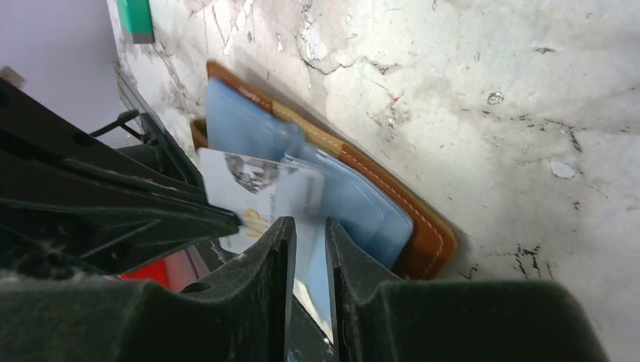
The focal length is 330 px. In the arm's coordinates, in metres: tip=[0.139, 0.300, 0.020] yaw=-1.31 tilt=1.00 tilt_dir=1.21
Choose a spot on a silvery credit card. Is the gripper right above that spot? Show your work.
Silvery credit card: pixel (263, 188)
Spot straight below the gripper: (313, 223)
Offset right in the image ≈ -0.016 m
Offset up in the image ≈ 0.016 m
Image right, in the arm's axes = (cos(yaw), sin(yaw)) = (cos(-1.31), sin(-1.31)) = (0.258, -0.966)
Image up, in the arm's axes = (-sin(yaw), cos(yaw)) = (0.966, 0.258)
Move = offset right * image right + offset up * image up = -0.016 * (0.258, -0.966) + 0.016 * (0.966, 0.258) = (0.011, 0.020) m
New position = tip + move = (0.139, 0.300) + (0.011, 0.020) = (0.150, 0.320) m
Distance to move = sqrt(0.011^2 + 0.020^2) = 0.023 m
Lined up (within 0.02 m)? 0.023 >= 0.02, so no
